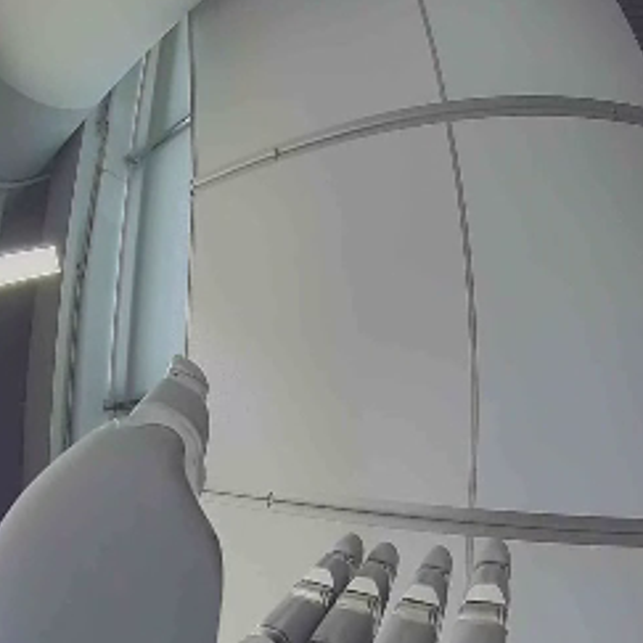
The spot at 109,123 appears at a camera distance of 1.82 m.
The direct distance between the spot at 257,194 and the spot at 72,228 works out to 1.10 m.
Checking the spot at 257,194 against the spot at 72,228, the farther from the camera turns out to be the spot at 72,228.
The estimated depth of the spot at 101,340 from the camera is 1.69 m.
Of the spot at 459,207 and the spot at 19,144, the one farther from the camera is the spot at 19,144.
